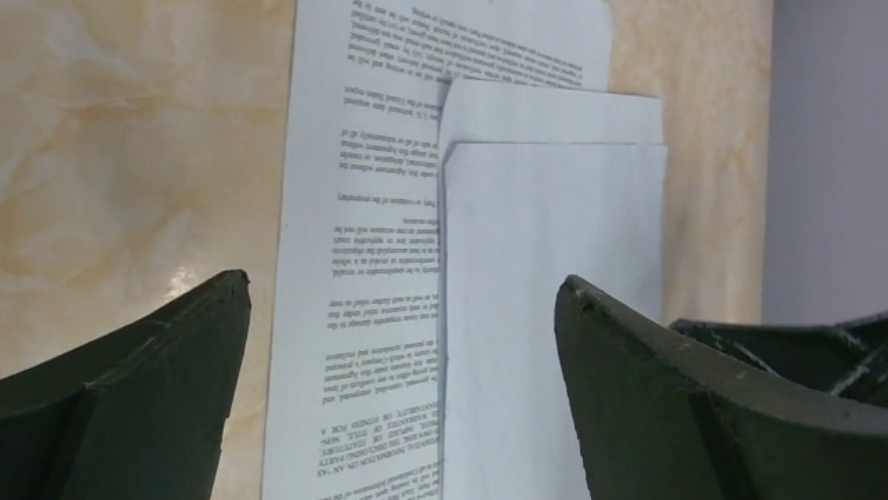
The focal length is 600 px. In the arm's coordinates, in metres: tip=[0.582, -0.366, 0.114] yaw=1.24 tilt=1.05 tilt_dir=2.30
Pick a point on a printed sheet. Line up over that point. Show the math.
Printed sheet: at (368, 199)
Where the gripper would land: (243, 264)
Gap right in the image ≈ 0.054 m
Gap up in the image ≈ 0.024 m
Image right, in the arm's axes = (cos(yaw), sin(yaw)) = (cos(1.24), sin(1.24)) = (0.325, 0.946)
Image up, in the arm's axes = (-sin(yaw), cos(yaw)) = (-0.946, 0.325)
Move = gap right · image right + gap up · image up = 0.054 · (0.325, 0.946) + 0.024 · (-0.946, 0.325) = (-0.005, 0.059) m
Target = tip + move = (0.582, -0.366) + (-0.005, 0.059) = (0.577, -0.307) m
Length of the move = √((-0.005)² + 0.059²) = 0.059 m
Lined up before the move (within 0.02 m)? 0.059 ≥ 0.02, so no
